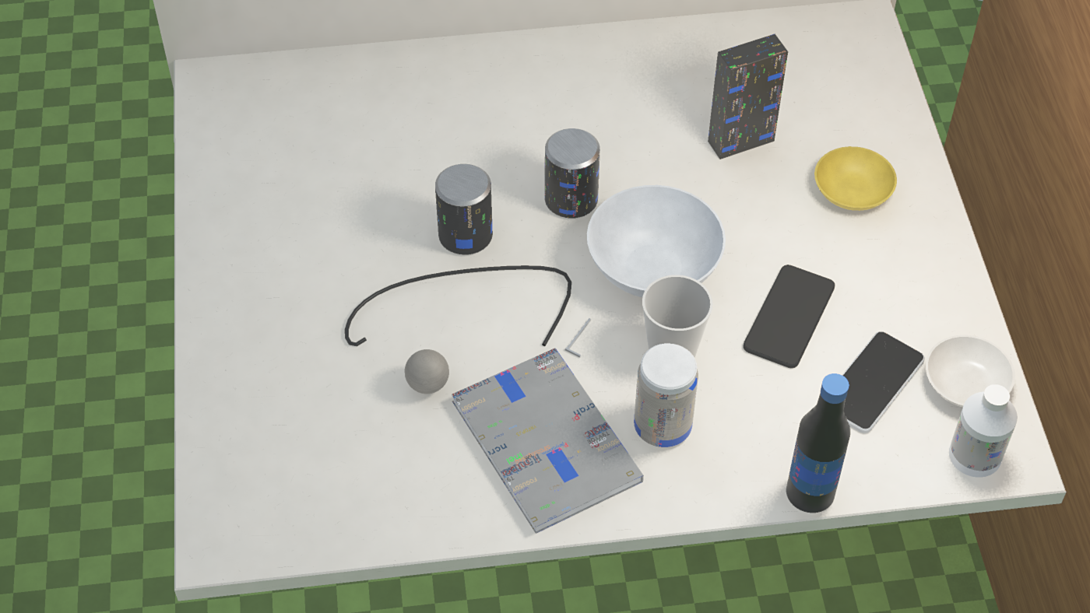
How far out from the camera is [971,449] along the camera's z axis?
2154mm

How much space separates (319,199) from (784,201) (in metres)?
0.645

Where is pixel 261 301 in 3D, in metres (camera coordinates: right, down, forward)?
(-0.375, -0.007, 2.357)

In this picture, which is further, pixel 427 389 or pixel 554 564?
pixel 554 564

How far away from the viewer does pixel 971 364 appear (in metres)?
2.293

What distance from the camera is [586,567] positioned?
3.042 metres

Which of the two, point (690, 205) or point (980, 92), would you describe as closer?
point (690, 205)

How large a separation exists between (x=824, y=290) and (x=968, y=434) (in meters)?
0.314

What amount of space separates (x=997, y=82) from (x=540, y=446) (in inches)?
40.57

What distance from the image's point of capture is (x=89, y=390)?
10.704 ft

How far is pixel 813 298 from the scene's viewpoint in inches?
92.63

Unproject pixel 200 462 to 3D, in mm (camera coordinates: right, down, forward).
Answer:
(-427, 194, 2204)

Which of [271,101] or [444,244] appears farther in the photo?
[271,101]

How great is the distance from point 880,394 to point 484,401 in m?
0.503

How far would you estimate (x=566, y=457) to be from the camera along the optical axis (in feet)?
7.188

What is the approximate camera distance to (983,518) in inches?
119.15

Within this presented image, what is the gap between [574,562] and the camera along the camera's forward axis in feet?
10.003
